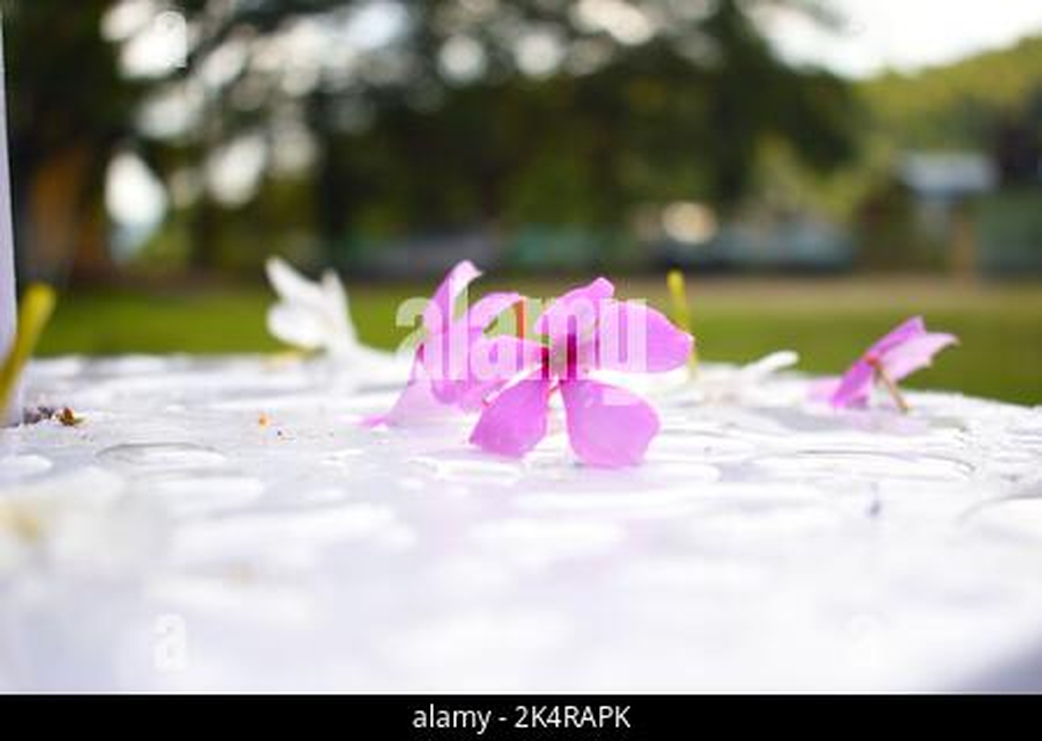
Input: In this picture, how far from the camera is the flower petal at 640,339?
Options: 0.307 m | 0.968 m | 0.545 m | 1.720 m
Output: 0.307 m
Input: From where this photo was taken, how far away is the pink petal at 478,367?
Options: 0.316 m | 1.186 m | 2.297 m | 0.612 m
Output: 0.316 m
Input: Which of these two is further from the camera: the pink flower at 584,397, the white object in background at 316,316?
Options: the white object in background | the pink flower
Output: the white object in background
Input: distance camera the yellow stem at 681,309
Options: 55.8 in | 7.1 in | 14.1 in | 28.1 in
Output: 14.1 in
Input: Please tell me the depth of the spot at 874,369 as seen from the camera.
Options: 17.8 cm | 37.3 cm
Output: 37.3 cm
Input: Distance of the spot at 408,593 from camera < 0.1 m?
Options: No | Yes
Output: No
